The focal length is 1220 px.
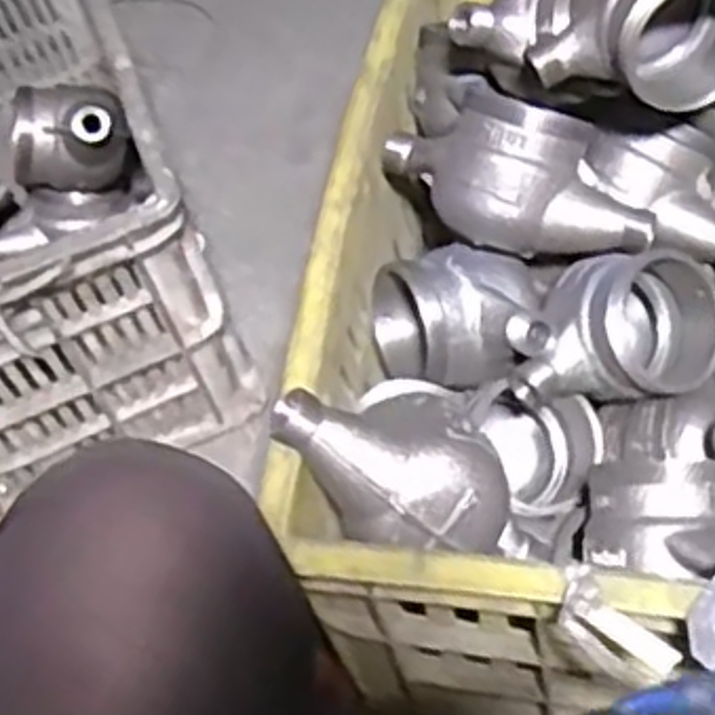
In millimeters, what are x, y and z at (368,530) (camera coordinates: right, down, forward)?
(6, 81, 589)

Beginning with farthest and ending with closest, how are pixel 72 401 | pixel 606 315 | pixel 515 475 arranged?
1. pixel 72 401
2. pixel 515 475
3. pixel 606 315

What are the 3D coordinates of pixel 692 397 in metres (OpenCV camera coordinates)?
(0.187, 0.023, 0.672)

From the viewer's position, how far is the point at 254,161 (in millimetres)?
1105

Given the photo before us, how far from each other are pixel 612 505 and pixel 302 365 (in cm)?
17.0

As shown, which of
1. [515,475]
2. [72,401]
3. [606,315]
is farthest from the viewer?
[72,401]

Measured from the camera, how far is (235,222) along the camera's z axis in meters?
1.084

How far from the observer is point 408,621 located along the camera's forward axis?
0.632 meters

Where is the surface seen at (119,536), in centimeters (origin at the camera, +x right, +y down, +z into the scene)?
(-8.3, 6.2, 44.4)

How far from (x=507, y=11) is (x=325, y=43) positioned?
0.456m

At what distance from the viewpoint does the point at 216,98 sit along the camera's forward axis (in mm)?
1186

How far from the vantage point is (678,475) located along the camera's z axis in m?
0.599

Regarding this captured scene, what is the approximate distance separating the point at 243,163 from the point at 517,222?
0.502 metres

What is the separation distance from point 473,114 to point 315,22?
0.497m

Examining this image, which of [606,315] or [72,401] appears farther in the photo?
[72,401]

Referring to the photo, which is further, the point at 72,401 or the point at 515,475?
the point at 72,401

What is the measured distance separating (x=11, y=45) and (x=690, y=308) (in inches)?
29.97

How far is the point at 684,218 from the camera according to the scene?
2.287 ft

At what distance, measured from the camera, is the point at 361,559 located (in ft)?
1.831

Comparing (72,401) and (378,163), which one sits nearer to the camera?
(378,163)

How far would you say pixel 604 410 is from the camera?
2.341 feet

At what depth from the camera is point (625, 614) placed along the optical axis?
0.530 meters

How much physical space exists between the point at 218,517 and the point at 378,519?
0.441ft
